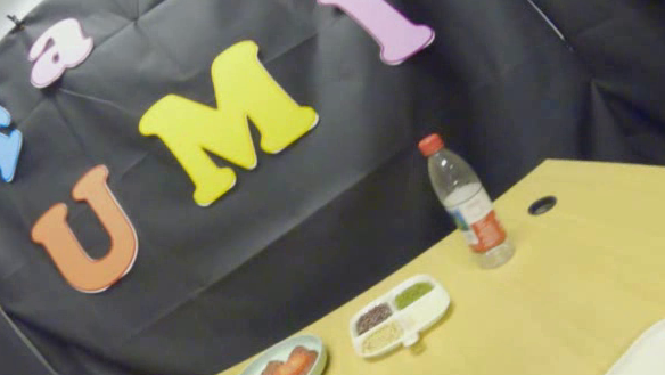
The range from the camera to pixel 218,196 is 0.837 m.
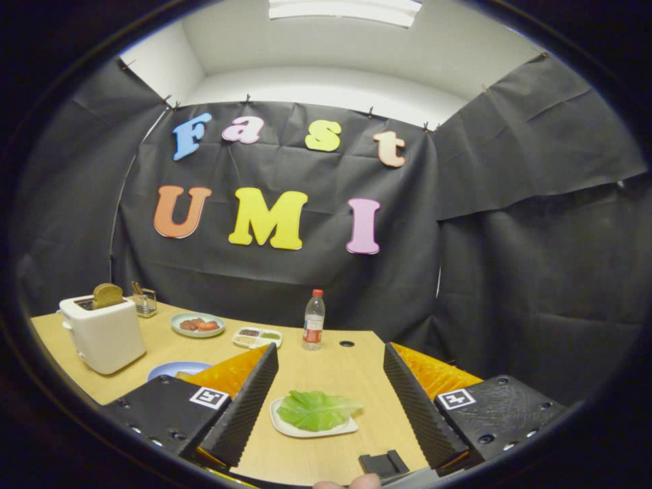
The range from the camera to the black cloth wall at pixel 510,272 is 0.579 m.
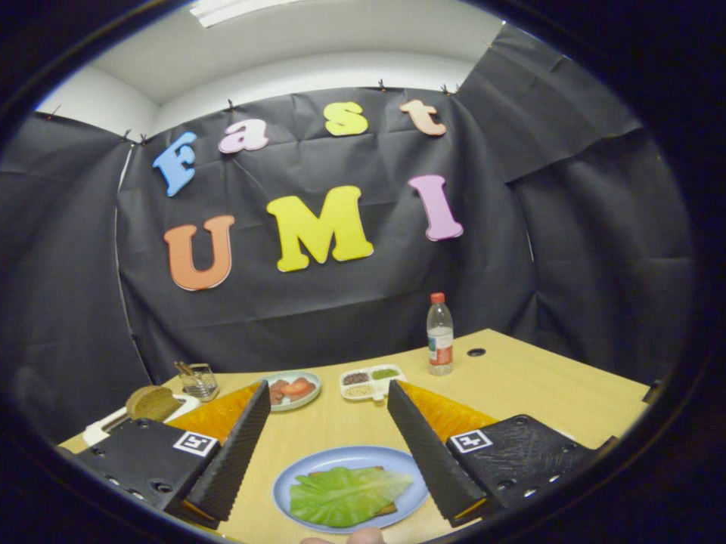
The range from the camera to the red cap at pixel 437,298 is 0.539 m.
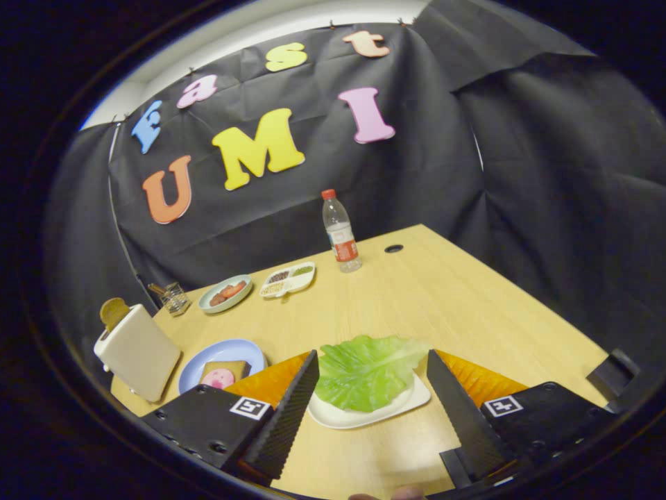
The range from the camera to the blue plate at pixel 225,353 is 0.358 m.
